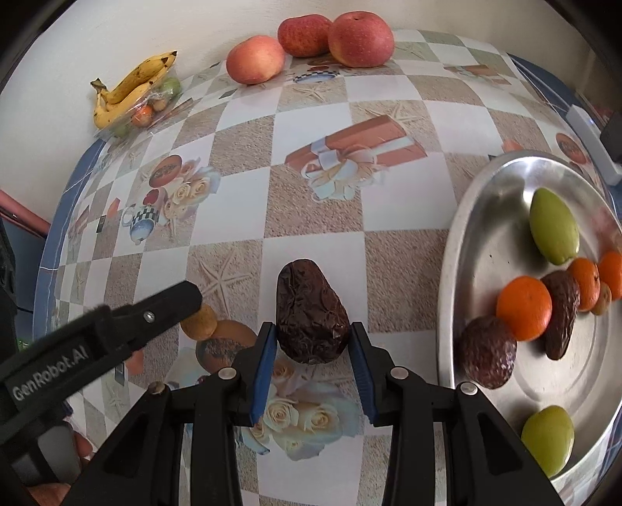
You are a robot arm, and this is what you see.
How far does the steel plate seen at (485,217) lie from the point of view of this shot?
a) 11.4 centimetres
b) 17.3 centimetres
a) 11.4 centimetres

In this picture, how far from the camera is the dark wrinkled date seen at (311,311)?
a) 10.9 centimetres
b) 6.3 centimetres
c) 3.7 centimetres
a) 10.9 centimetres

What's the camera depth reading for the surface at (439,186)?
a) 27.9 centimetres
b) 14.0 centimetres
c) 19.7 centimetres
b) 14.0 centimetres

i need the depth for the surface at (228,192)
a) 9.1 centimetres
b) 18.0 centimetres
b) 18.0 centimetres

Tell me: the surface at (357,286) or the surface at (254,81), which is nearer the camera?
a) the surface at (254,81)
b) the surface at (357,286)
b) the surface at (357,286)

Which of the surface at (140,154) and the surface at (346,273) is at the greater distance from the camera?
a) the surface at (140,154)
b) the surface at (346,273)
a) the surface at (140,154)

